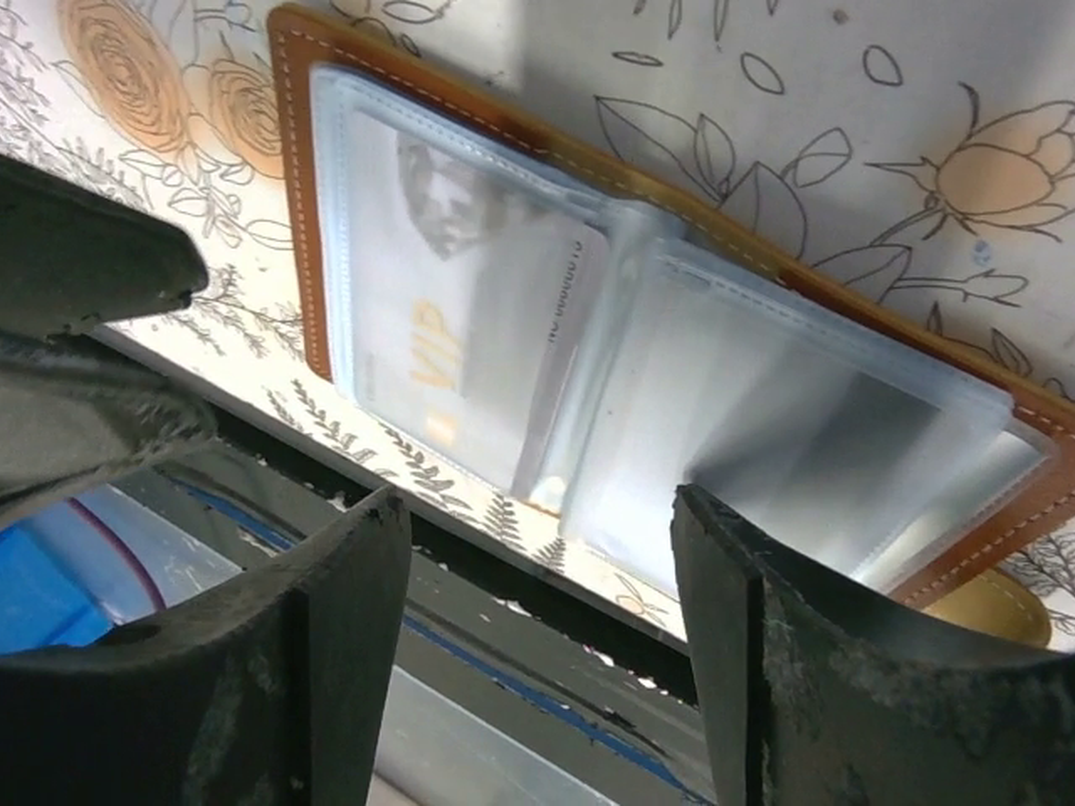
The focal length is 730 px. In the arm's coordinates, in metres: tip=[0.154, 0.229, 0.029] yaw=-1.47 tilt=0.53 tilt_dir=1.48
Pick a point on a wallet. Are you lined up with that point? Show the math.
Wallet: pixel (560, 319)
Going straight down, the gripper lands at: (578, 449)
Error right in the picture ~ -0.005 m
Error up in the picture ~ 0.034 m
Picture right, in the arm's axes = (cos(yaw), sin(yaw)) = (cos(-1.47), sin(-1.47)) = (0.101, -0.995)
Picture up, in the arm's axes = (-sin(yaw), cos(yaw)) = (0.995, 0.101)
Move = error right * picture right + error up * picture up = -0.005 * (0.101, -0.995) + 0.034 * (0.995, 0.101) = (0.033, 0.008) m
Goal = tip + move = (0.154, 0.229) + (0.033, 0.008) = (0.187, 0.237) m
Distance to move = sqrt(0.033**2 + 0.008**2) = 0.034 m
Lined up (within 0.02 m)? 0.034 >= 0.02, so no
